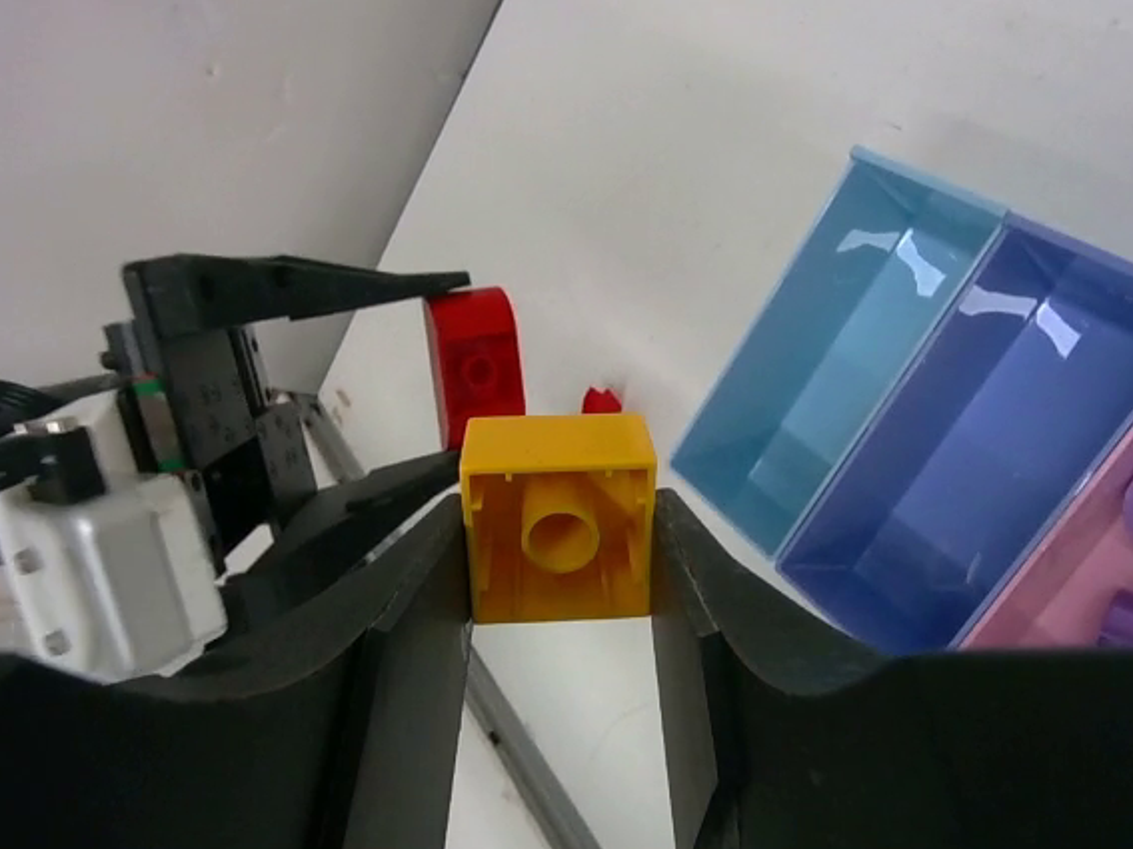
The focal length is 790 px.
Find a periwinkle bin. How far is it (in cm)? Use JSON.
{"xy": [1062, 338], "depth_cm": 33.3}
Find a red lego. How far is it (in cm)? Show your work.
Pixel: (472, 330)
Endpoints: (432, 373), (519, 362)
Span in pixels = √((519 − 432)² + (373 − 362)²) = 88 px
Physical span ≈ 3.4 cm
Depth = focal length × physical span ÷ span in pixels = 790 × 3.4 ÷ 88 = 30.5 cm
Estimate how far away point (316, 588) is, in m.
0.253
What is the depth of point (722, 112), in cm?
48.0
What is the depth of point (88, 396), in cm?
22.0
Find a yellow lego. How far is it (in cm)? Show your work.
Pixel: (556, 488)
Endpoints: (556, 416), (565, 618)
Span in pixels = √((565 − 556)² + (618 − 416)²) = 202 px
Physical span ≈ 3.5 cm
Depth = focal length × physical span ÷ span in pixels = 790 × 3.5 ÷ 202 = 13.7 cm
